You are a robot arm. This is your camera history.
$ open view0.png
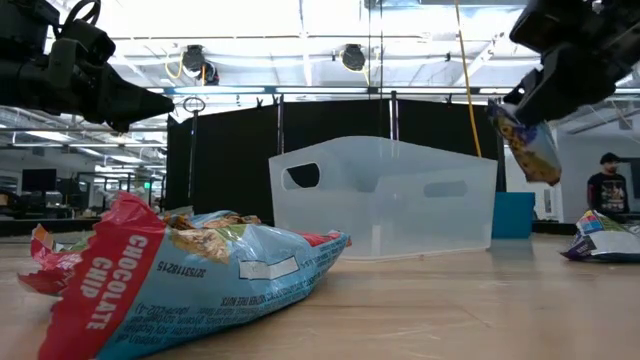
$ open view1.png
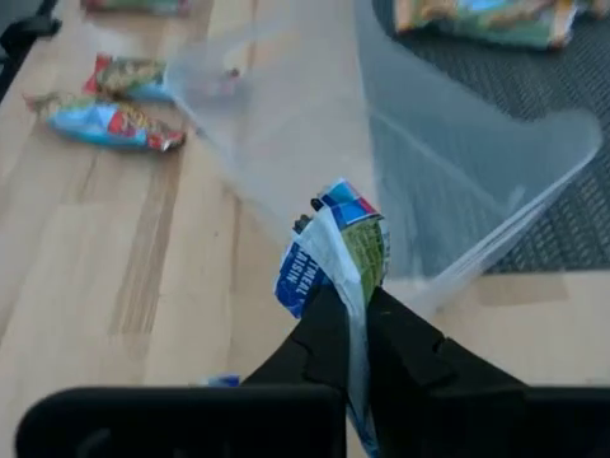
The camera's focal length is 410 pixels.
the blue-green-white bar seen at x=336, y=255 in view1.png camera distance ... 96 millimetres
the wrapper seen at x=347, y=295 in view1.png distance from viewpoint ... 93 millimetres
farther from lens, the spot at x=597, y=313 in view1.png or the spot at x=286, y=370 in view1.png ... the spot at x=597, y=313 in view1.png
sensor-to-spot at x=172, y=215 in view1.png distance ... 280 millimetres
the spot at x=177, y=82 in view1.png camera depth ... 360 millimetres
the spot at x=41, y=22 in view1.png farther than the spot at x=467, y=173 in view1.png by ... 164 millimetres
